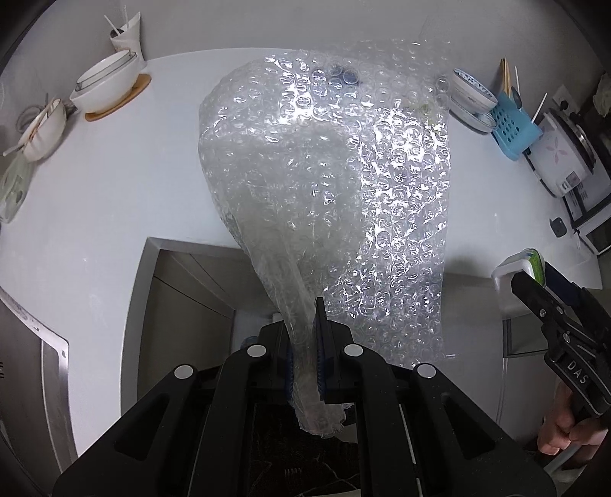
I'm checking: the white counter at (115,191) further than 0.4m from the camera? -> No
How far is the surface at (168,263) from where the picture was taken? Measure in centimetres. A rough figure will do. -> 32cm
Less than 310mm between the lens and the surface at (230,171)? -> Yes
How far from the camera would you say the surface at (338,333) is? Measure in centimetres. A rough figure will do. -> 9cm
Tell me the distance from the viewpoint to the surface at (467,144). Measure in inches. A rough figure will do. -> 14in
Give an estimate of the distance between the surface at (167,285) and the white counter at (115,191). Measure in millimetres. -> 166mm
